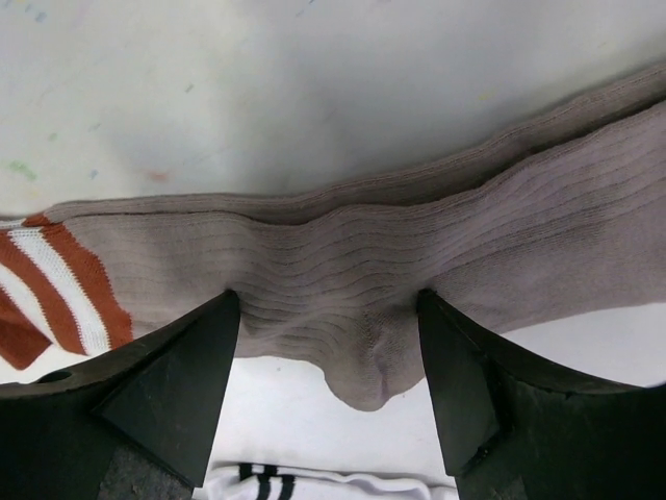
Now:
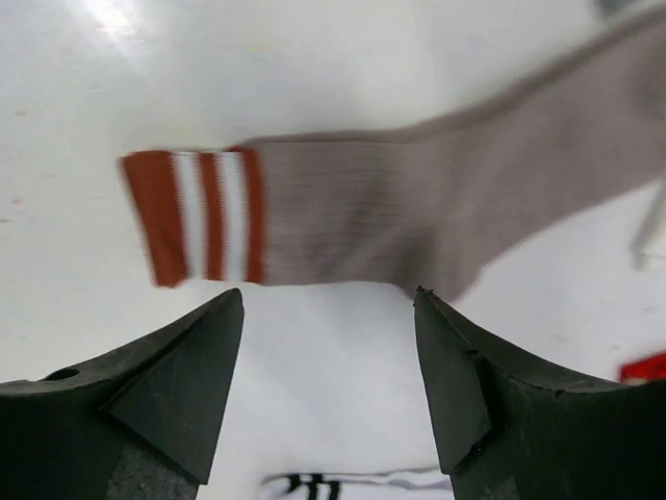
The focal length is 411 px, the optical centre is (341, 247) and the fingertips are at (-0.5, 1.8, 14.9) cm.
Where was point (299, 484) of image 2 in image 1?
[250, 475]
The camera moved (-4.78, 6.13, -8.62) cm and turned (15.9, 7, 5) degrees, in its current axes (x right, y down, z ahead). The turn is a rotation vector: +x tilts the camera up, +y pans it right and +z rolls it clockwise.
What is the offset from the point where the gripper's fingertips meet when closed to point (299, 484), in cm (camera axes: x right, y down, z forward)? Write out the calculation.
Same point in image 1: (250, 475)
Lens distortion: small
Without the rotation = (250, 475) rotated by (-15.9, -7, -5) degrees = (198, 684)
Disparity in y = 684 - 484 = 200 px
Pixels from centre = 684 - 247 = 437 px
Depth = (focal length * move down - pixels from centre * move ahead) / disparity = (411 * 6.13 - 437 * (-8.62)) / 200 = (2519.43 - (-3766.94)) / 200 = 6286.37 / 200 = 31.4 cm
Right of the camera ~ -3.3 cm
Down from the camera ~ 18.3 cm
From the fingertips = (right, down, depth) - fingertips = (-3.3, 18.3, 31.4) - (-0.5, 1.8, 14.9) = (-2.8, 16.5, 16.5) cm
Would closing now pinch that exact spot? no
